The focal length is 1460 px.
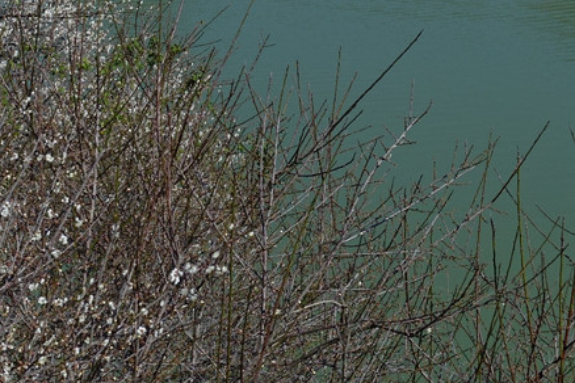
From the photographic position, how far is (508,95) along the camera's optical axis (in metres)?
19.7

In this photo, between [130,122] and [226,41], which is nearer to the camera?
[130,122]

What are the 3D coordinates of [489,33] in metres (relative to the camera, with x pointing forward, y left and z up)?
(22.10, -3.07, 2.41)

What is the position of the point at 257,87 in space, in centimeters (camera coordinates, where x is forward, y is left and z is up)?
(1883, 38, 134)

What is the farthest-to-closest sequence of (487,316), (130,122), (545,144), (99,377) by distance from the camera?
1. (545,144)
2. (487,316)
3. (130,122)
4. (99,377)

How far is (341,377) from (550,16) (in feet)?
56.7

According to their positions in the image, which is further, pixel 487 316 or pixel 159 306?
pixel 487 316

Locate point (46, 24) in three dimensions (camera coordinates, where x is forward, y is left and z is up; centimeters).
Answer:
(1236, 201, 141)

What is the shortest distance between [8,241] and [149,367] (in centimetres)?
108

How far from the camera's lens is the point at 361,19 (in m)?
22.8

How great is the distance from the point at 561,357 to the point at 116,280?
2.46m

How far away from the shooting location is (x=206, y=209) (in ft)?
25.6

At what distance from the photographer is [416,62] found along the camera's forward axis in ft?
68.1

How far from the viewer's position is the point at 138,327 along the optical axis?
6.73 meters

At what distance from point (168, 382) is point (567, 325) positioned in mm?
2158

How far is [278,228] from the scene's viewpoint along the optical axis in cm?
1012

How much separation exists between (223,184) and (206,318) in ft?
5.87

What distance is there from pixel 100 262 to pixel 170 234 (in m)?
0.65

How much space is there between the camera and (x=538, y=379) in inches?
261

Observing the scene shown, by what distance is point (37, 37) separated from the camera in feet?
31.0

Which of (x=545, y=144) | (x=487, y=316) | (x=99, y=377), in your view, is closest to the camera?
(x=99, y=377)

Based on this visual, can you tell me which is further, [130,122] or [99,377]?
[130,122]

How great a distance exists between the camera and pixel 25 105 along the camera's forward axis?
903 cm
